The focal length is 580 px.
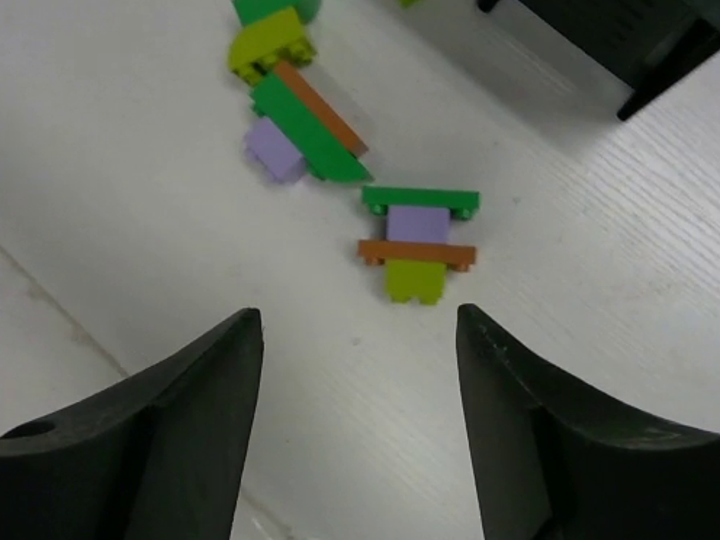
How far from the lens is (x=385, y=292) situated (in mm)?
338

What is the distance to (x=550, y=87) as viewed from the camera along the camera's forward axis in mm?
318

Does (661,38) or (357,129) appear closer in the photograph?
(661,38)

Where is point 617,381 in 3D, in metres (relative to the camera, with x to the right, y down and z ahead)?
(0.144, 0.062, 0.318)

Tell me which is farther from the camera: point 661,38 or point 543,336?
point 543,336

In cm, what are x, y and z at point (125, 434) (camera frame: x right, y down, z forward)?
(-3.0, 2.1, 7.4)

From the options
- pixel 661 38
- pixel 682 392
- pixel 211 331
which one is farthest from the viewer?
pixel 682 392

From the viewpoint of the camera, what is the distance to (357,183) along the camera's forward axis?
0.34 m

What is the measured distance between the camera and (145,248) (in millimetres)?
364

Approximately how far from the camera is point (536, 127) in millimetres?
320

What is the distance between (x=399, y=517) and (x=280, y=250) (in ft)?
0.57

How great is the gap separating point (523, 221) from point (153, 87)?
0.796 feet

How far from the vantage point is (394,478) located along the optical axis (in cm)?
34.2

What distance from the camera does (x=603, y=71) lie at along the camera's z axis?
12.29 inches

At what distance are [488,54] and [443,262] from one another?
126mm

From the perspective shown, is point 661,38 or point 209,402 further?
point 661,38

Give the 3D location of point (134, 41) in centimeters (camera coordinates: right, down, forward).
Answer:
(-14.3, -14.5, 36.1)

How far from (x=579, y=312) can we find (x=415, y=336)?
0.09 metres

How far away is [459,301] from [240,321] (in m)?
0.21

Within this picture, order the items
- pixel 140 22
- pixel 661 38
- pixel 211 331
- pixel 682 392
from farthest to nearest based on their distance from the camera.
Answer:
pixel 140 22 > pixel 682 392 > pixel 661 38 > pixel 211 331

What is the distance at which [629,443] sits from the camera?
61mm

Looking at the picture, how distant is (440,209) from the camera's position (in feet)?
0.98

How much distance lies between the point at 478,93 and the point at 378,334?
0.498ft
